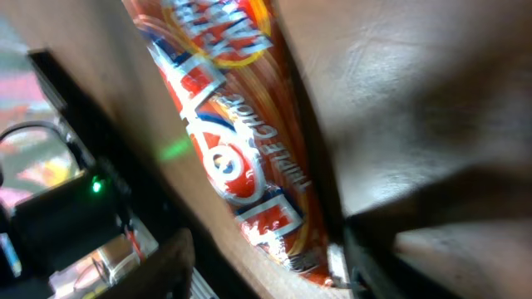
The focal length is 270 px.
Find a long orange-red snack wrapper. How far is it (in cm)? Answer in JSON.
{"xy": [214, 38], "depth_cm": 7.7}
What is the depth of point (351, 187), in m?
0.087
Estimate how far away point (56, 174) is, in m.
0.916
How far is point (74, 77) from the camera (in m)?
0.272
